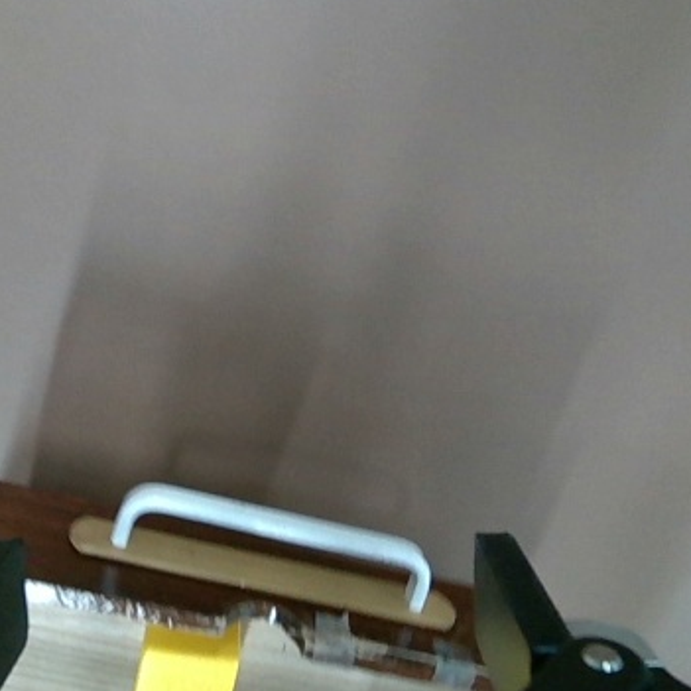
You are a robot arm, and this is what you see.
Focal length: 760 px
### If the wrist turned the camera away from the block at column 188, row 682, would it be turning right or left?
right

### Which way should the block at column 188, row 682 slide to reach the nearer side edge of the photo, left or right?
left

